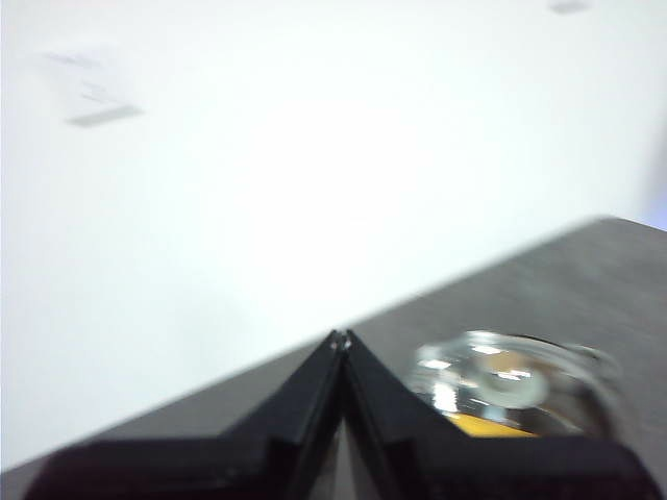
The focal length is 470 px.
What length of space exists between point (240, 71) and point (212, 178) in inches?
6.24

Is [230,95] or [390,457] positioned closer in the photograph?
[390,457]

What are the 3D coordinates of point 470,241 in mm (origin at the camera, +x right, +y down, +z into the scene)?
(275, -20, 1006)

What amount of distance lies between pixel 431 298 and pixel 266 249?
35.3cm

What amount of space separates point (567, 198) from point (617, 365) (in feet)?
1.674

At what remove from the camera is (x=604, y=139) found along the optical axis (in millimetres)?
1081

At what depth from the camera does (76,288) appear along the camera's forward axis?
0.680 meters

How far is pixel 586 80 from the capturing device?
0.980 m

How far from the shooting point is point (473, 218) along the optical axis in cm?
98.5

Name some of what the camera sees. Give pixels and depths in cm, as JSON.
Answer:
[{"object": "lid", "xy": [511, 386], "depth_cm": 47.5}]

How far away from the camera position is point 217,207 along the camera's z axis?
0.727m

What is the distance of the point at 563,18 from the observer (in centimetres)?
89.0

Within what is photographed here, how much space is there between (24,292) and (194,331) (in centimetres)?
24.9

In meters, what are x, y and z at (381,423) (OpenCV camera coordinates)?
(0.007, 0.030, 0.083)

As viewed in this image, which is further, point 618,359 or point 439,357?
point 618,359

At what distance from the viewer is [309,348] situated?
2.897 ft

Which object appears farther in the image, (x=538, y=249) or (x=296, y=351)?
(x=538, y=249)

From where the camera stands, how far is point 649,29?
1002 millimetres
